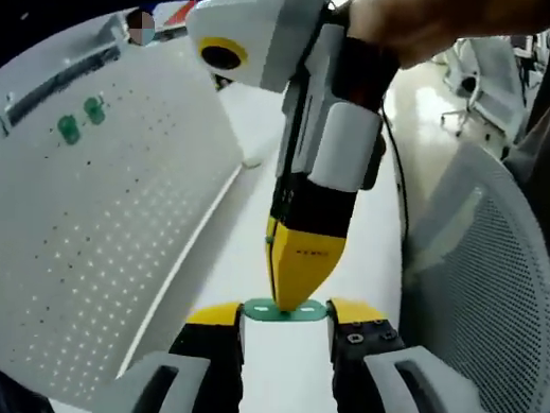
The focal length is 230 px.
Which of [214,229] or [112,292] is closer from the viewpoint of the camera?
[112,292]

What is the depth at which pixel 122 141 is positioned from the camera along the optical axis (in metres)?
0.29

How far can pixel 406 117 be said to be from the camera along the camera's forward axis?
2.02 metres

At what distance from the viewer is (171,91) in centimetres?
36.2

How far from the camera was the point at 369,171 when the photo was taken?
0.296 ft

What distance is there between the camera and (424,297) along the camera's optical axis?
0.23m

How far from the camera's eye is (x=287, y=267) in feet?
0.29

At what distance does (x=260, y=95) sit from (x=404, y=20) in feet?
3.94

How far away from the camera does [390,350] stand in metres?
0.06

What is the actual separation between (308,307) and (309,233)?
4.7 centimetres

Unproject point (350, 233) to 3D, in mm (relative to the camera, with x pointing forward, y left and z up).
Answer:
(344, -119, -43)

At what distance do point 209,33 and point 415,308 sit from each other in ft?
1.11

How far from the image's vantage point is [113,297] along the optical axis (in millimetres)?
270

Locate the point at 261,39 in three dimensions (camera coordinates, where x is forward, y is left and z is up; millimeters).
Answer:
(79, 7, 73)

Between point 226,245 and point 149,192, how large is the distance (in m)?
0.17

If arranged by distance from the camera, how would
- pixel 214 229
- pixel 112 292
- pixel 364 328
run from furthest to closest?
1. pixel 214 229
2. pixel 112 292
3. pixel 364 328

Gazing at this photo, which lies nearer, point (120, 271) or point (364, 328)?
point (364, 328)

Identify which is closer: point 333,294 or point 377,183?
point 333,294

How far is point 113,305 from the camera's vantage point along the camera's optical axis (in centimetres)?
26.8

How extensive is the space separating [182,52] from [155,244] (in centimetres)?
39.2

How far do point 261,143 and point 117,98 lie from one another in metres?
0.46

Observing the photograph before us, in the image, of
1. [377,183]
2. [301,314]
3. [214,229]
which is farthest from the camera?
[214,229]

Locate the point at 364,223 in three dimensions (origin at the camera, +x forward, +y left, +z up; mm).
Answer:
(348, -145, -29)
